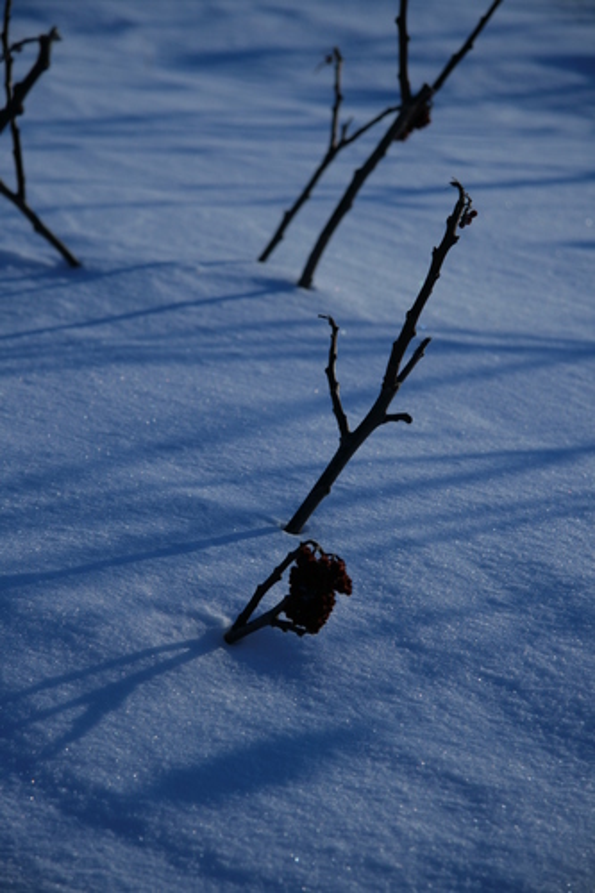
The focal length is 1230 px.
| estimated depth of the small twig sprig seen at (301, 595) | 138 cm |
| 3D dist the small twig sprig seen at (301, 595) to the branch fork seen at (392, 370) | 32 cm |
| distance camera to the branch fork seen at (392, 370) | 152 cm |
